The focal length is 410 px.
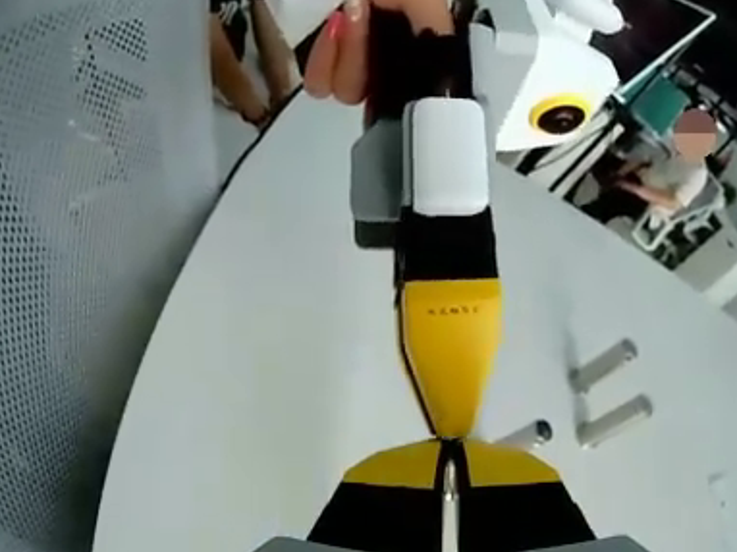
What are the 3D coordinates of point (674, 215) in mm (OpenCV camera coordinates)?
(1772, -350, 1899)

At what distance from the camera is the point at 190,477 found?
0.163 m

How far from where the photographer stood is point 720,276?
2327mm

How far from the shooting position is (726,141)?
3.573 meters

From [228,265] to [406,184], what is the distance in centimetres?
17.5

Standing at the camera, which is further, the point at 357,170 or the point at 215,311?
the point at 215,311

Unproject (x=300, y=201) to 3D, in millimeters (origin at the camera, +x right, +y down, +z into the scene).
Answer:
(-54, -57, 312)

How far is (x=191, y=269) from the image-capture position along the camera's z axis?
0.234 m

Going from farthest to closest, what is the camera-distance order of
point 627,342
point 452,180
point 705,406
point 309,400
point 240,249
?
point 705,406
point 627,342
point 240,249
point 309,400
point 452,180

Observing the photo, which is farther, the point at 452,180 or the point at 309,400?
the point at 309,400

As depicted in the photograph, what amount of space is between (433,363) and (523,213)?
1.395 feet

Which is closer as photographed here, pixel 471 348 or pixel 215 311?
pixel 471 348

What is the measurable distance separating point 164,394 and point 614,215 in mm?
2360

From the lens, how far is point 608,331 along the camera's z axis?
1.314 feet

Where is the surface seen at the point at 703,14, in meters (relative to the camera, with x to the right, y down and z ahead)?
(0.523, -0.429, 0.392)

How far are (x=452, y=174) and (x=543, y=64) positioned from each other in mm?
70

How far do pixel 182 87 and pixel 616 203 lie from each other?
232.3 centimetres

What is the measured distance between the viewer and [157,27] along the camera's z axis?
17.2cm

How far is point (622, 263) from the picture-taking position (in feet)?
1.784

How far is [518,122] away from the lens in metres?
0.158

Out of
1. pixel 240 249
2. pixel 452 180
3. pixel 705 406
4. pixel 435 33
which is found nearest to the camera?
pixel 452 180

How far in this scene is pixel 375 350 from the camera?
25.8cm

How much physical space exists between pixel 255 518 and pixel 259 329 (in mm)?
106
